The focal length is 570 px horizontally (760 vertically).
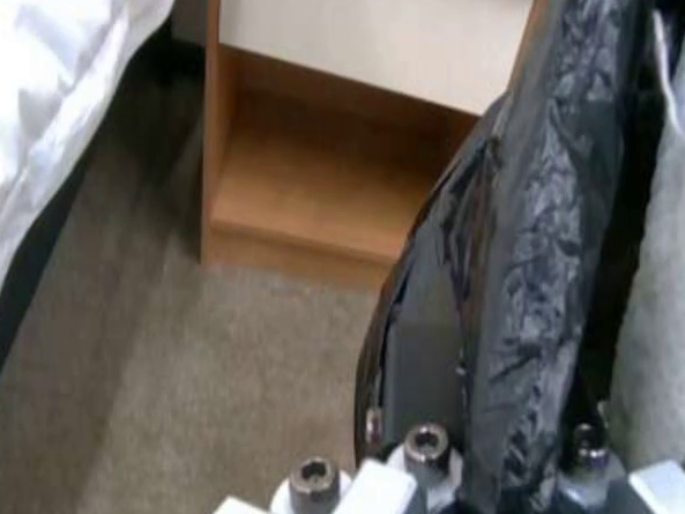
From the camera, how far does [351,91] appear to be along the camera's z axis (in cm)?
103.4

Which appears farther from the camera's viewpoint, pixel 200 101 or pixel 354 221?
pixel 200 101

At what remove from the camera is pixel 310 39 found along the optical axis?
0.694 metres

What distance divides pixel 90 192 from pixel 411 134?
1.764 ft

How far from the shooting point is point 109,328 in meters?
0.768

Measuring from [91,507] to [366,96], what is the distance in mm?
665

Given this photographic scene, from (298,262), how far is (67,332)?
0.312 metres

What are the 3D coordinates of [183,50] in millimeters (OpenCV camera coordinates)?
(-296, -292, 1133)

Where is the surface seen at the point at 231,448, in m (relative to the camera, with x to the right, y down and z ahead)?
(-0.134, 0.177, 0.702)

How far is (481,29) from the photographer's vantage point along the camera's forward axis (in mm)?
677

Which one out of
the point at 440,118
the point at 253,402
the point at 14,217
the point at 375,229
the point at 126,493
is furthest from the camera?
the point at 440,118

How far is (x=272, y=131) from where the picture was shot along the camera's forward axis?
0.978 m

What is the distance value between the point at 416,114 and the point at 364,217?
23.3 centimetres

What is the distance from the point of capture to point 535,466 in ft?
0.279

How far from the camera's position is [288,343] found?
81.3 cm

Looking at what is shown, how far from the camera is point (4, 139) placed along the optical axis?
316 mm

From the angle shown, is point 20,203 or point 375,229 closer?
point 20,203

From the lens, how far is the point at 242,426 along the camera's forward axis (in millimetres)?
722

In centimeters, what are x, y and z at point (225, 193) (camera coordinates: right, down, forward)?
(-16.9, -6.9, 86.9)

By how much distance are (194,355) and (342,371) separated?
7.83 inches

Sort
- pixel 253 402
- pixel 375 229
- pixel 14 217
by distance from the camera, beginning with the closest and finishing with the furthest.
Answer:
pixel 14 217
pixel 253 402
pixel 375 229

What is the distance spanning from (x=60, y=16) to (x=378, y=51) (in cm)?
40.2

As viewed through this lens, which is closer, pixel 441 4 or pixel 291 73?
pixel 441 4
